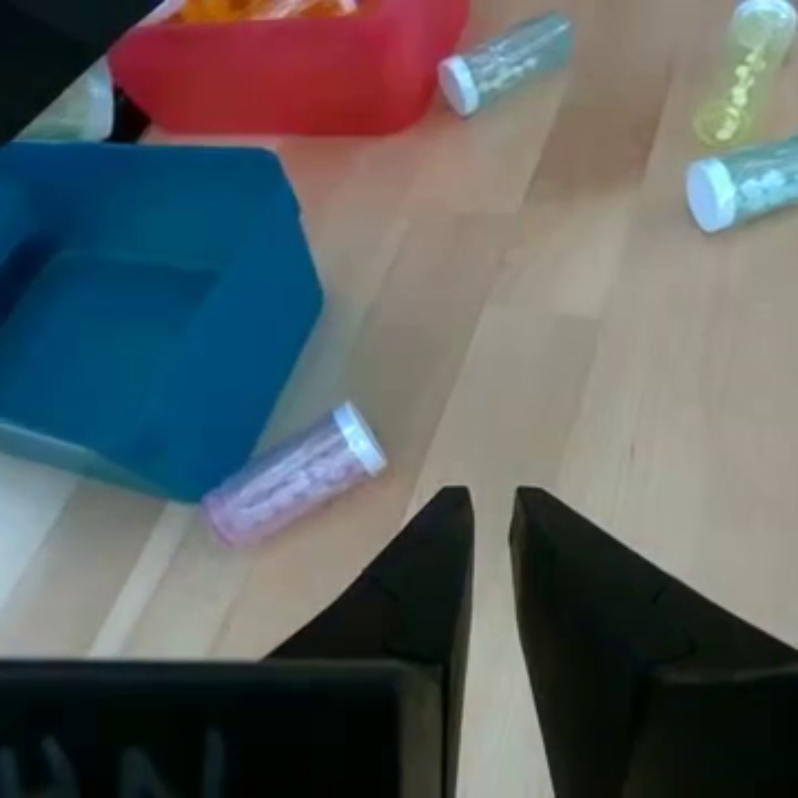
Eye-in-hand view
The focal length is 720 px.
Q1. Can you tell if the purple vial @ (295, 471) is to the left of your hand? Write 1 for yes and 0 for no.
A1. 1

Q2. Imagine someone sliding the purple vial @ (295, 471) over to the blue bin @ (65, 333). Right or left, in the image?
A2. left

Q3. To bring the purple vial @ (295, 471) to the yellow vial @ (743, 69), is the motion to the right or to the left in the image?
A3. right

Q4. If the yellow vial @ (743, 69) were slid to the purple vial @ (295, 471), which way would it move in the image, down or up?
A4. down

